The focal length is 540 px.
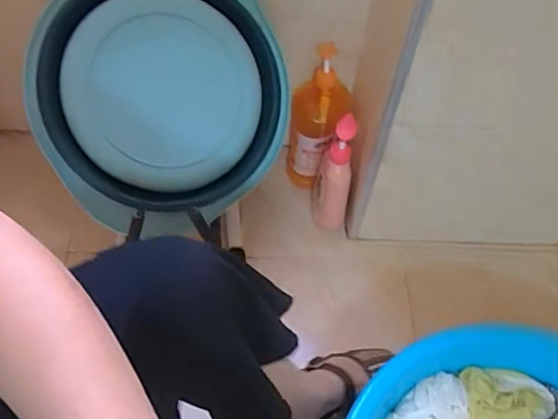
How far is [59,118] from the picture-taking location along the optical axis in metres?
0.759

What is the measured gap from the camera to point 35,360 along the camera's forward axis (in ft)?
0.847

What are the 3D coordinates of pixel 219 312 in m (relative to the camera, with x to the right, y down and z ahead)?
(-0.047, 0.083, 0.425)

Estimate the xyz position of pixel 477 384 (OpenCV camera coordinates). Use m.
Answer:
(0.277, 0.245, 0.729)

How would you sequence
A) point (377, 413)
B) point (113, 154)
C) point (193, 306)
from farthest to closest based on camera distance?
1. point (113, 154)
2. point (377, 413)
3. point (193, 306)

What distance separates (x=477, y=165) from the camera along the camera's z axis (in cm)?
83.4

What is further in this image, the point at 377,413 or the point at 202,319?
the point at 377,413

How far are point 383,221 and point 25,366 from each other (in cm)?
76.9

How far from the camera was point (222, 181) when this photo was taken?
82.8cm

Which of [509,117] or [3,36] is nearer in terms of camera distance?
[509,117]

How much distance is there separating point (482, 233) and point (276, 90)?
0.453 meters

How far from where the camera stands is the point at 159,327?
16.55 inches

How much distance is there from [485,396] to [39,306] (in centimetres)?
63.9

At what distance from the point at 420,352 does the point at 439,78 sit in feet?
1.215

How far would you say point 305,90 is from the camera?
0.973m

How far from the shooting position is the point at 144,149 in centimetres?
79.8

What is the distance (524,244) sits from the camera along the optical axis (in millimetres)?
1009

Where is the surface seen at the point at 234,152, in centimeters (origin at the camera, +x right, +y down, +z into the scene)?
(-6.8, -8.7, 84.8)

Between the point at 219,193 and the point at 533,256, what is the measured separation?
628mm

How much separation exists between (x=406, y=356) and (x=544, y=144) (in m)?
0.375

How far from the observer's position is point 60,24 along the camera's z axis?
2.547ft

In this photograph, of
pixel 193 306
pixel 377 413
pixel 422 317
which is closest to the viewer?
pixel 193 306

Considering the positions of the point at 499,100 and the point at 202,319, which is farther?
the point at 499,100
